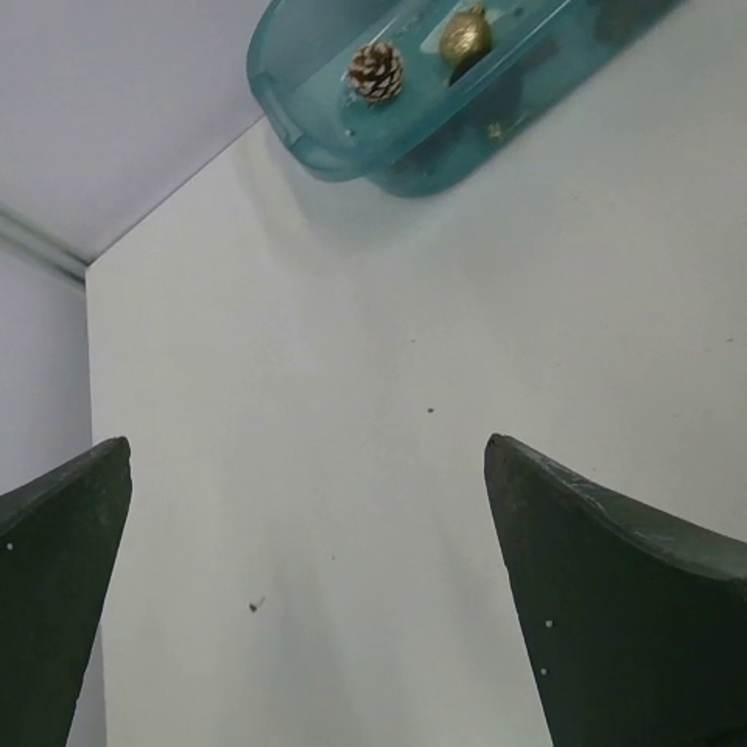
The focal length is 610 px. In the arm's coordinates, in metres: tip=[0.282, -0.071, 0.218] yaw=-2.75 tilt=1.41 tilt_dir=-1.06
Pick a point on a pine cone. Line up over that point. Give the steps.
Pine cone: pixel (375, 70)
Spot straight below the gripper: (550, 574)
Error right in the image: about -0.050 m
Error up in the image: about 0.370 m
Image right, in the arm's axes = (cos(yaw), sin(yaw)) = (cos(-2.75), sin(-2.75)) = (-0.924, -0.382)
Image up, in the arm's axes = (-sin(yaw), cos(yaw)) = (0.382, -0.924)
Move = error right * image right + error up * image up = -0.050 * (-0.924, -0.382) + 0.370 * (0.382, -0.924) = (0.188, -0.323) m
Target = tip + move = (0.282, -0.071) + (0.188, -0.323) = (0.470, -0.394) m
Length of the move = sqrt(0.188^2 + (-0.323)^2) = 0.374 m
Lined up already (within 0.02 m)? 0.374 >= 0.02, so no
